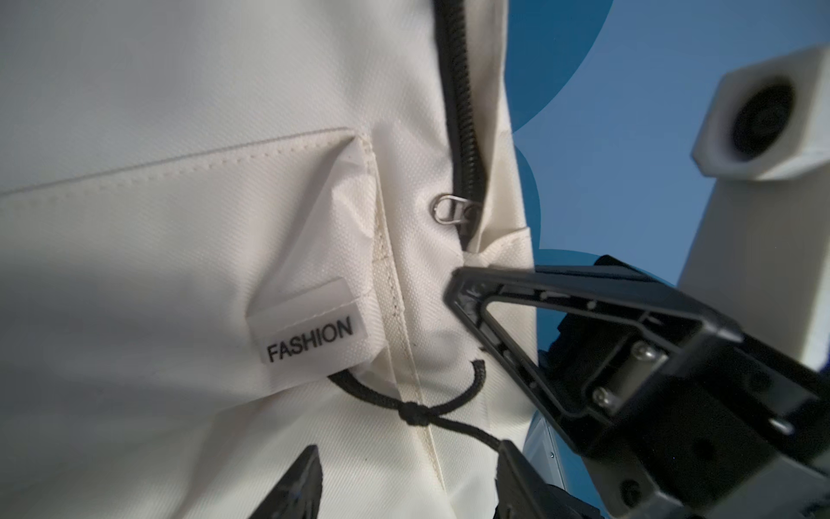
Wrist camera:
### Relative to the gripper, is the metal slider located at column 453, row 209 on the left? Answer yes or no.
no

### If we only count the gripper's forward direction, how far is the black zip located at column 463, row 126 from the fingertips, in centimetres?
4.6

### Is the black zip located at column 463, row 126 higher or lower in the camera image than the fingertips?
higher

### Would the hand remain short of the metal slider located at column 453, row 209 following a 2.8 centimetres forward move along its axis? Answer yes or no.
yes

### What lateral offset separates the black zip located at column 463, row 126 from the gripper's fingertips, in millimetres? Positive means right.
18

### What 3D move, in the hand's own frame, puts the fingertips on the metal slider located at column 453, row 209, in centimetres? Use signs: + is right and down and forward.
[1.5, -5.9, 3.9]

